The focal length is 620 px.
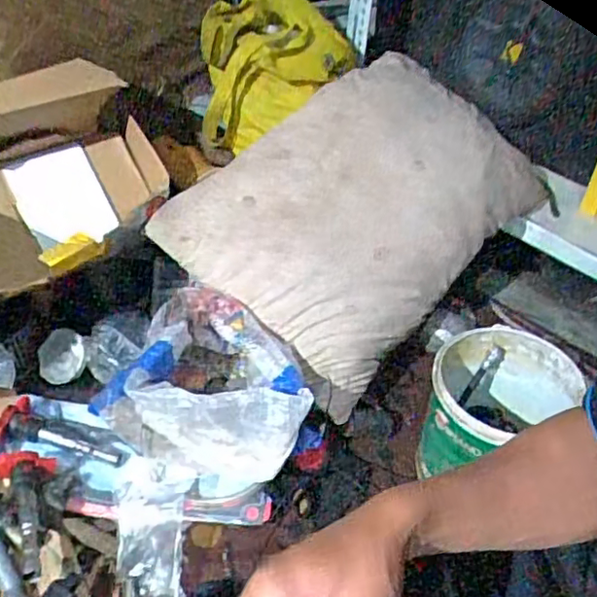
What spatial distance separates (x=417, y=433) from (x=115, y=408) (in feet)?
1.40

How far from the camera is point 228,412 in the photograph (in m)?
0.70

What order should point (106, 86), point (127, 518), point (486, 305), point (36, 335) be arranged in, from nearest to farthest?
point (127, 518) → point (106, 86) → point (36, 335) → point (486, 305)

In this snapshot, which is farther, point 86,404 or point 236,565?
point 86,404

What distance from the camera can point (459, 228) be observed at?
2.914ft

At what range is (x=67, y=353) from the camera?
933 millimetres

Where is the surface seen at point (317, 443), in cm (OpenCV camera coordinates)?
(2.5, 19.3, 82.3)

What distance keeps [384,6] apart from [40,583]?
3.296ft

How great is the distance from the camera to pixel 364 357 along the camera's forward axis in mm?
842

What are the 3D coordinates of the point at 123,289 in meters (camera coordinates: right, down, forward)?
(-0.251, -0.013, 0.889)

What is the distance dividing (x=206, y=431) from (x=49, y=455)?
234 mm

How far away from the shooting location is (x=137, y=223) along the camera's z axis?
0.82 metres

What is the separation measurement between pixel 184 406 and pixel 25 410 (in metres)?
0.28

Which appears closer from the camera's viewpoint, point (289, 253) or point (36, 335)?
point (289, 253)

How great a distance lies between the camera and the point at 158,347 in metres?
0.74

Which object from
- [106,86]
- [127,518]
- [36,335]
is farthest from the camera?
[36,335]

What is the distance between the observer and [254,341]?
0.79 m

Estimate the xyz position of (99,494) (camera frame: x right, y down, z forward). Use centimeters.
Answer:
(-25.2, 24.9, 78.5)

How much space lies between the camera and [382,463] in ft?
2.82

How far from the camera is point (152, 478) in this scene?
2.669ft

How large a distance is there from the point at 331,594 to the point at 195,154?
30.44 inches

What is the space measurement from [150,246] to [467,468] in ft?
1.85

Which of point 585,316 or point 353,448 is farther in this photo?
point 585,316
